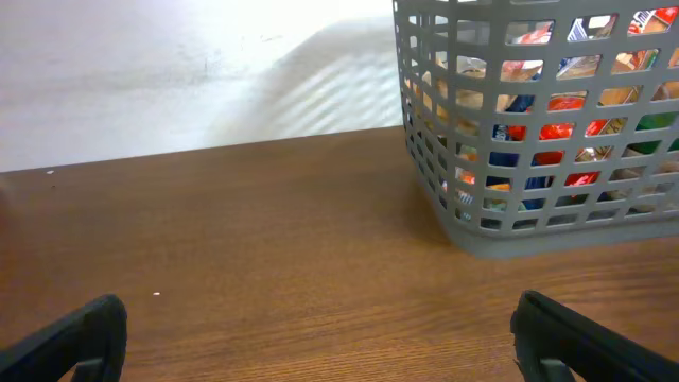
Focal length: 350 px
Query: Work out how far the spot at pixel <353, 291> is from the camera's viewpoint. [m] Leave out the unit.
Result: 0.319
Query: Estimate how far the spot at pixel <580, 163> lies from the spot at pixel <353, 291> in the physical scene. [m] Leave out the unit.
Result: 0.213
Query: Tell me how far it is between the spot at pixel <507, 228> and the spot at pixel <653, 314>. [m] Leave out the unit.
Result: 0.126
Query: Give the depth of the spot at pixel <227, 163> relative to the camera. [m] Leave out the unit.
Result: 0.555
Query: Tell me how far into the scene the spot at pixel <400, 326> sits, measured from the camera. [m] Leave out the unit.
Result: 0.284
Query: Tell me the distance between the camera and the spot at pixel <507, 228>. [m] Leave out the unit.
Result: 0.305
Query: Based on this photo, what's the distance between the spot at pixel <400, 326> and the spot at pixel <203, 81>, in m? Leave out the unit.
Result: 0.481
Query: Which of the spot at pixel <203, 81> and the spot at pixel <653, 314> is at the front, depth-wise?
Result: spot at pixel <653, 314>
